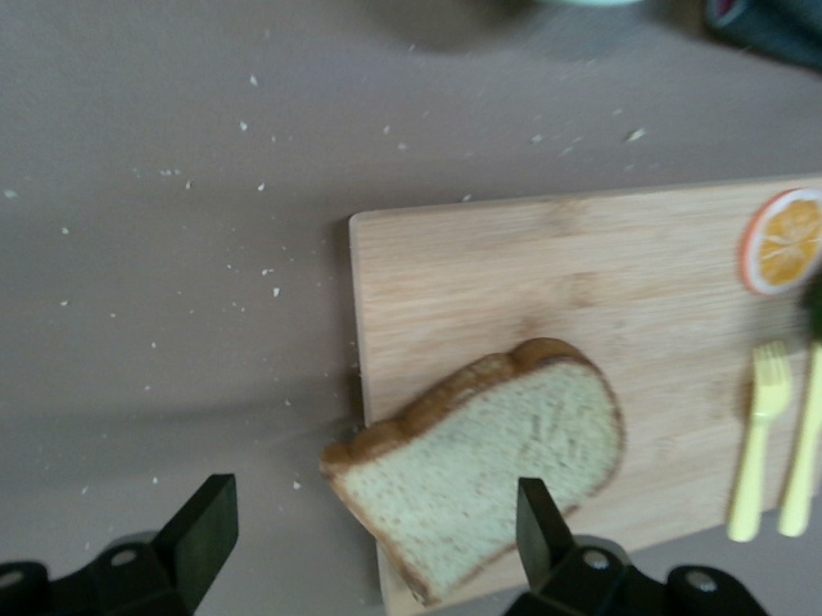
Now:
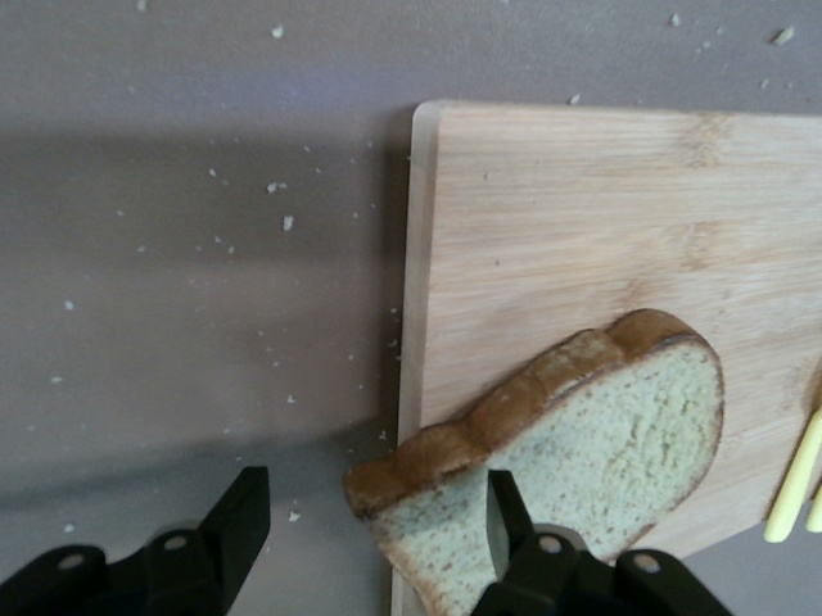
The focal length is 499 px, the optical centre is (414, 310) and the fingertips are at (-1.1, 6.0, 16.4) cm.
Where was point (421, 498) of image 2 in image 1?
[365, 466]
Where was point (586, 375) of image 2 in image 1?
[479, 385]
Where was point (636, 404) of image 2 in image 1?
[531, 408]
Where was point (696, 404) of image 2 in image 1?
[591, 409]
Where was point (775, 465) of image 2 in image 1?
[722, 468]
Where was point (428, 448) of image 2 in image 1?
[373, 435]
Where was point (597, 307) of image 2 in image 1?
[500, 337]
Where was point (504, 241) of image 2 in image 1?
[414, 297]
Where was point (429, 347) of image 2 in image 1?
[370, 367]
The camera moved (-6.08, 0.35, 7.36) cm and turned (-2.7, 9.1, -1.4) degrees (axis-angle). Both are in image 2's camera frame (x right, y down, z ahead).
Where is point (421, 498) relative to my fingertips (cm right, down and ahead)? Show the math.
Same point in image 1: (365, 466)
Lens distortion: small
Corrected for the turn = (365, 466) rotated by (2.7, -9.1, 1.4) degrees = (281, 442)
Shift in x = 281 − 421 = -140 px
Pixels from centre = 281 − 414 = -133 px
Depth = (focal length × move right − pixels from centre × move ahead) / shift = (499 × (-6.08) − (-133) × 7.36) / (-140) = (-3033.92 − (-978.88)) / (-140) = -2055.04 / (-140) = 14.7 cm
Right of the camera = (x − centre x) × depth / focal length = (421 − 414) × 14.7 / 499 = 0.2 cm
Down from the camera = (y − centre y) × depth / focal length = (498 − 310) × 14.7 / 499 = 5.5 cm
From the fingertips = (right, down, depth) − fingertips = (0.2, 5.5, 14.7) − (-1.1, 6.0, 16.4) = (1.3, -0.5, -1.7) cm
Would closing now pinch that exact spot? yes
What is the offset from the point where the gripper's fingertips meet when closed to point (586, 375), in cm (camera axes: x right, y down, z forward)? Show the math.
Same point in image 1: (479, 385)
Lens distortion: small
Corrected for the turn = (479, 385) rotated by (2.7, -9.1, 1.4) degrees = (398, 361)
Shift in x = 398 − 586 = -188 px
Pixels from centre = 398 − 414 = -16 px
Depth = (focal length × move right − pixels from centre × move ahead) / shift = (499 × (-6.08) − (-16) × 7.36) / (-188) = (-3033.92 − (-117.76)) / (-188) = -2916.16 / (-188) = 15.5 cm
Right of the camera = (x − centre x) × depth / focal length = (586 − 414) × 15.5 / 499 = 5.3 cm
Down from the camera = (y − centre y) × depth / focal length = (375 − 310) × 15.5 / 499 = 2.0 cm
From the fingertips = (right, down, depth) − fingertips = (5.3, 2.0, 15.5) − (-1.1, 6.0, 16.4) = (6.4, -4.0, -0.9) cm
Would closing now pinch that exact spot? no
